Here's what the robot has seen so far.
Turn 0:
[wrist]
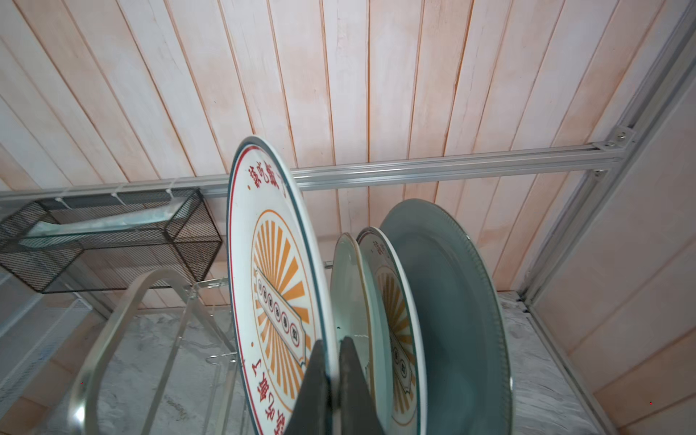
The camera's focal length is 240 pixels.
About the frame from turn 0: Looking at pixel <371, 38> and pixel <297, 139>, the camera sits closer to pixel <371, 38>.
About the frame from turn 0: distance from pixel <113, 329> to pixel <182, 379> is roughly 469 mm
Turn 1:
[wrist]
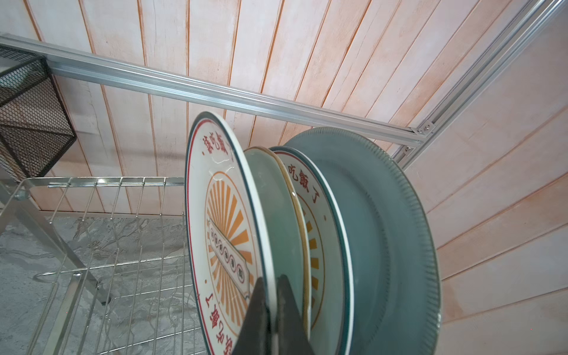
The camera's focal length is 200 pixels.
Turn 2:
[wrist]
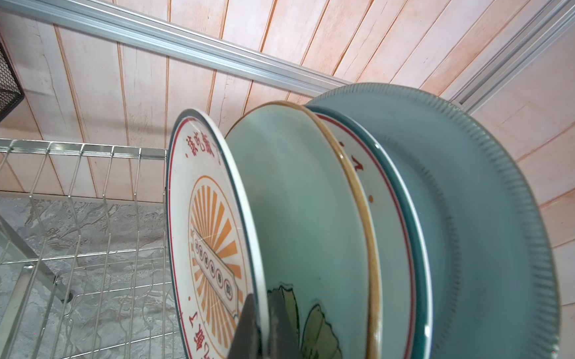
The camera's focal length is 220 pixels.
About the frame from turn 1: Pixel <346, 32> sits 353 mm from the camera.
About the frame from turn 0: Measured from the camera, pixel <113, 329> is 211 mm away.
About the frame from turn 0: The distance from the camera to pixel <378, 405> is 143 mm.
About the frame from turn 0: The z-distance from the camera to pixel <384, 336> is 154 mm.
